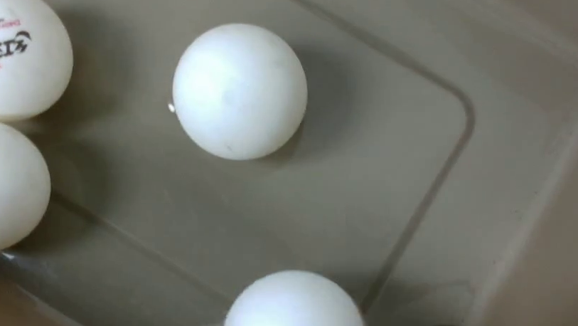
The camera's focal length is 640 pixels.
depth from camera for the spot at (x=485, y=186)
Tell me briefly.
About 8.4 inches from the camera.
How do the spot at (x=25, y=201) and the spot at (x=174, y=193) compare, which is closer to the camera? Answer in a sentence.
The nearer one is the spot at (x=25, y=201).
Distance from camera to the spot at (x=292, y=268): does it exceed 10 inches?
no
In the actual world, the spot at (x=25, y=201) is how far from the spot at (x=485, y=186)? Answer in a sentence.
The distance is about 5.6 inches.
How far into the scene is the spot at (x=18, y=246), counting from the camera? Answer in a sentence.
The depth is 8.1 inches.
